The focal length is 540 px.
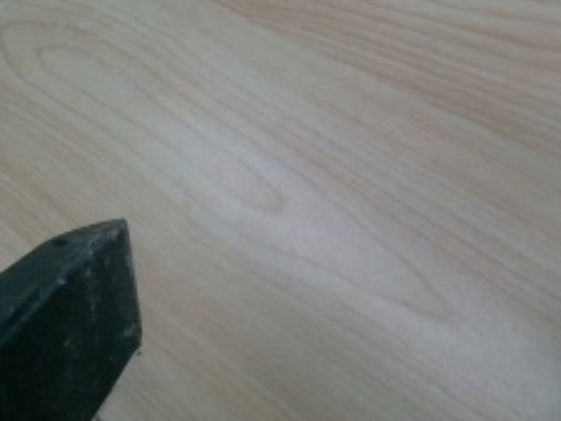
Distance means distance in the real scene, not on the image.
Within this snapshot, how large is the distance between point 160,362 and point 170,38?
0.10 meters

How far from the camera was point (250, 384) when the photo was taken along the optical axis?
11.5 cm

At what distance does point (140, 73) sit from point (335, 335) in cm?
10.2

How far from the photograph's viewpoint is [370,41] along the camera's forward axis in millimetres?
158

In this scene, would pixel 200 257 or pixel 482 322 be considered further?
pixel 200 257

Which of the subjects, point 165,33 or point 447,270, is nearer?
point 447,270

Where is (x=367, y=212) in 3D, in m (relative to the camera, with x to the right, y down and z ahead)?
(0.021, 0.001, 0.129)

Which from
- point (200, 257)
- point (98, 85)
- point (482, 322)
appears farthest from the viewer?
point (98, 85)

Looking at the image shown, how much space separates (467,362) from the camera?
10.6cm

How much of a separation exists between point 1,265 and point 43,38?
8.3 cm

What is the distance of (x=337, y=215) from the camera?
130 mm

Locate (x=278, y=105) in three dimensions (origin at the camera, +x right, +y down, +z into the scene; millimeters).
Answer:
(0, -29, 153)

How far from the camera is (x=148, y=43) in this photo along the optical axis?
0.18 meters

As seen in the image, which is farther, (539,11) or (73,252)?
(539,11)

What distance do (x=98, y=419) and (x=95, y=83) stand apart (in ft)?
0.33

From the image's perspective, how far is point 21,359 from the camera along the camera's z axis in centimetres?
6.7

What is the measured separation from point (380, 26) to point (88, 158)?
0.301 ft

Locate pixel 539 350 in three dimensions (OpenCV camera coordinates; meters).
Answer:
(0.053, 0.029, 0.104)

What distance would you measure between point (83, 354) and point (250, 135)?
0.08 meters

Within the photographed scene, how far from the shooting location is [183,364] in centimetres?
12.1

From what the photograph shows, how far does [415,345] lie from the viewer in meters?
0.11

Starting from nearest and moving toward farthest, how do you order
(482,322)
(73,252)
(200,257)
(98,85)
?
(73,252) < (482,322) < (200,257) < (98,85)

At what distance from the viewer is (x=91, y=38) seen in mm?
184
